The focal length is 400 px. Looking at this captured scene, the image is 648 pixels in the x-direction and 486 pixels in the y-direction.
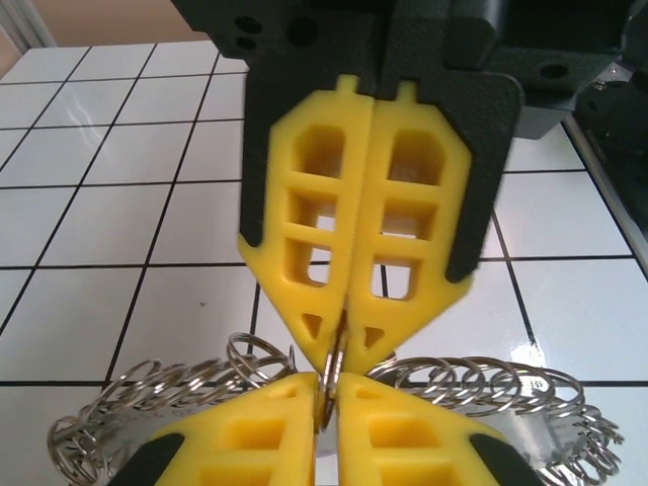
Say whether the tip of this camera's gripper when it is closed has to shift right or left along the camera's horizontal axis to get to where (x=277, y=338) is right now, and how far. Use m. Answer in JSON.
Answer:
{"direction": "left", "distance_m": 0.034}

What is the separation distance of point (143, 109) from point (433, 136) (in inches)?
19.32

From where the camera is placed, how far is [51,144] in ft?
1.482

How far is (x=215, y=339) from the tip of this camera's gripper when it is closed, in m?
0.221

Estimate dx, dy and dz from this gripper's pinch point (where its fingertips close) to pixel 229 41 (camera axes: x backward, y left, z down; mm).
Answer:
(-6, 25, -85)

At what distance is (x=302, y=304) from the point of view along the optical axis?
0.091m

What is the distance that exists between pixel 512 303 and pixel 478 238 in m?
0.248

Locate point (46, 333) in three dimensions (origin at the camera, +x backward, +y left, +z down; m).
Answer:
(-0.307, 0.214, 0.069)

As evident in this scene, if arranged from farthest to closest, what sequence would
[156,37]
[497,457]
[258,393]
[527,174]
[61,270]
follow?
[156,37] → [527,174] → [61,270] → [258,393] → [497,457]

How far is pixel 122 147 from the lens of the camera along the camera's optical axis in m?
0.440

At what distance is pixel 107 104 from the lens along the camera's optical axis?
493mm

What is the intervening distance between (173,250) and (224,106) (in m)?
0.212

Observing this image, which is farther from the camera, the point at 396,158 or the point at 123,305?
the point at 123,305

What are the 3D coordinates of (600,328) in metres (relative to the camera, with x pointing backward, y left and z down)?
(-0.282, -0.198, 0.059)

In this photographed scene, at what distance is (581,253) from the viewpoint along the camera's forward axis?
320 millimetres

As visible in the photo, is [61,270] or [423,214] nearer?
[423,214]

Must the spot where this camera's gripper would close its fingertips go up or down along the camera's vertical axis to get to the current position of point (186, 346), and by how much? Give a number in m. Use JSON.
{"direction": "down", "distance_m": 0.041}

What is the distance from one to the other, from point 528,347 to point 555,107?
218 millimetres

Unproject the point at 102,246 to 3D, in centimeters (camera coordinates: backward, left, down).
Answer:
(-35.6, 19.6, 0.1)

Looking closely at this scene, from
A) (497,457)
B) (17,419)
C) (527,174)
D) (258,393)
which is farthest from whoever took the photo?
(527,174)

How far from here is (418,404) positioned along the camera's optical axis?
7.4 centimetres

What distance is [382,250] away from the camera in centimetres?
8.5

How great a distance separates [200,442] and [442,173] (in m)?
0.065

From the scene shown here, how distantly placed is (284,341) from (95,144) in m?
0.330

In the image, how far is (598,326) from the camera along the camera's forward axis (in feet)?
0.929

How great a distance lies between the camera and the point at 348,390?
0.264ft

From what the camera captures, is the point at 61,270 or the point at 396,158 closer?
the point at 396,158
